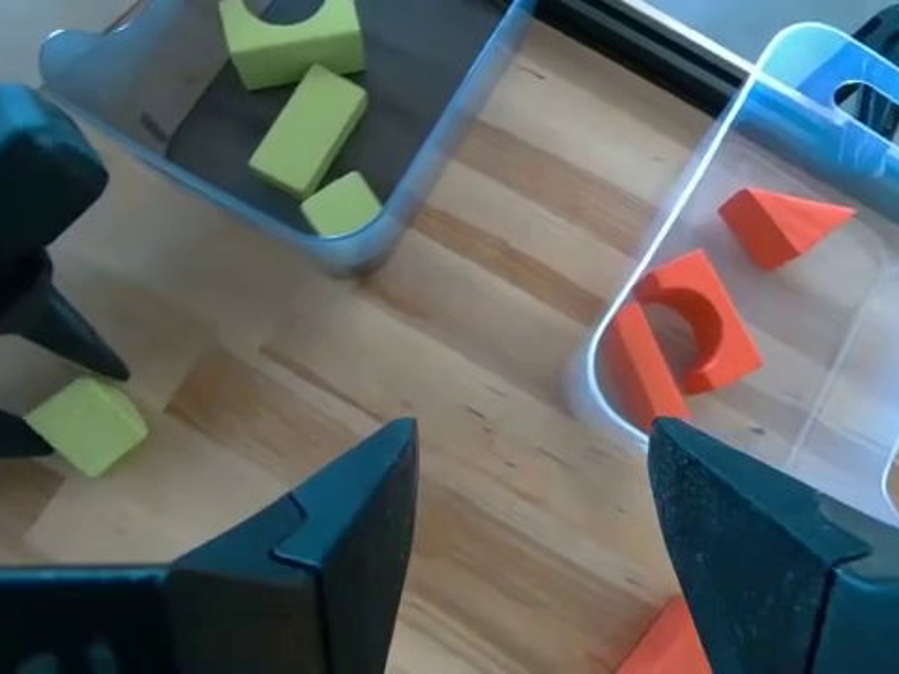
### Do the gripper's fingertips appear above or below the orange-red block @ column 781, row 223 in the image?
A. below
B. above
A

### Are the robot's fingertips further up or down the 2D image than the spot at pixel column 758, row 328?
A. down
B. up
A

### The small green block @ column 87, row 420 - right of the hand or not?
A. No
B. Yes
A

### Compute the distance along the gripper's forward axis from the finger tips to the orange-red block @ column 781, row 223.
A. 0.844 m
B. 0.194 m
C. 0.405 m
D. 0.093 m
B

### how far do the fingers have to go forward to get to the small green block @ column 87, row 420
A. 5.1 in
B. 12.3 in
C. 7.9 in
A

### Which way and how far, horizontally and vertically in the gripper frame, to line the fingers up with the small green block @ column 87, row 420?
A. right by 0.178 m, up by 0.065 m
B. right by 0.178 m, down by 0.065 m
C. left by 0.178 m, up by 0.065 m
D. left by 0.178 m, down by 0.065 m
D

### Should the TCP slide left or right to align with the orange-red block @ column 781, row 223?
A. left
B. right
B

